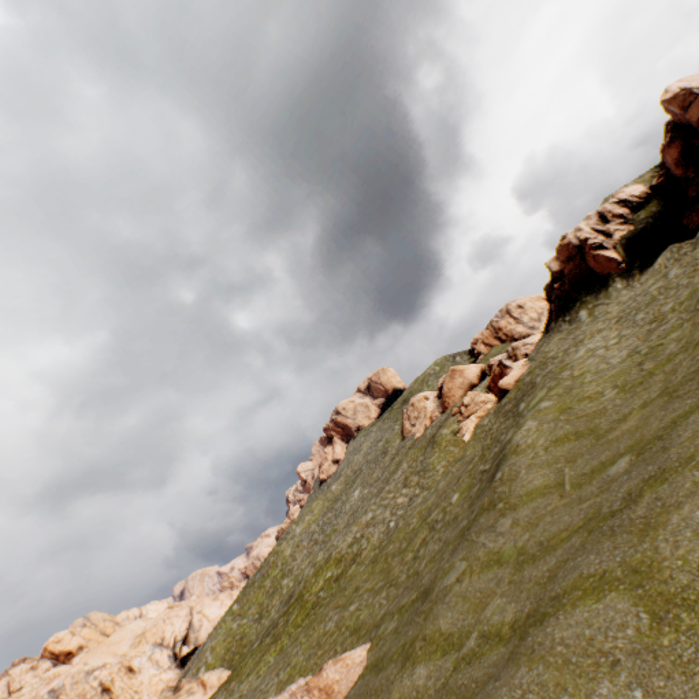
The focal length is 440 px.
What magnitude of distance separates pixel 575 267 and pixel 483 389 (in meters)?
32.2

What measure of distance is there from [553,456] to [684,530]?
10.5m

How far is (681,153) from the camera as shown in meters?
30.3

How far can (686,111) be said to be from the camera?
28646 mm

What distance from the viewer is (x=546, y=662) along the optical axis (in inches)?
250

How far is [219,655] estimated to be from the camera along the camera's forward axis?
205 feet

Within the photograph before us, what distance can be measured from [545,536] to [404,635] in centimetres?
667

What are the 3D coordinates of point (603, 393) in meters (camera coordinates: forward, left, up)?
(19.15, -10.73, -1.90)

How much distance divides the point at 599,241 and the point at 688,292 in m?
13.4

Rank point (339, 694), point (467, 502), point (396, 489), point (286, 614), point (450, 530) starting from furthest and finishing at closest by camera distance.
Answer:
point (396, 489) → point (286, 614) → point (467, 502) → point (450, 530) → point (339, 694)

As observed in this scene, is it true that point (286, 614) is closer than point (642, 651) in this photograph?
No

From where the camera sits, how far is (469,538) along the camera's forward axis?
16.8m

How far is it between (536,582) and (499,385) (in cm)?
2625

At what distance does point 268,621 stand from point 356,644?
4632 centimetres

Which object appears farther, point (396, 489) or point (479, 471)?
point (396, 489)

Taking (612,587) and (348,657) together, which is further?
(348,657)

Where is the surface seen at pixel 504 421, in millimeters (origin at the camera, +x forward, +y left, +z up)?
(30388, -10451, -5014)

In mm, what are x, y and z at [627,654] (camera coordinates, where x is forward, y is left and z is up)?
(5657, -3479, -3854)

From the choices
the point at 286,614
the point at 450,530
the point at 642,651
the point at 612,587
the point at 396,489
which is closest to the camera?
the point at 642,651

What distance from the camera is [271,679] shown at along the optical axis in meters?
28.1

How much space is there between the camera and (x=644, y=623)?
5.88 meters

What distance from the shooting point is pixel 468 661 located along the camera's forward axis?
9776 millimetres

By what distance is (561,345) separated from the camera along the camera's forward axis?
104 ft
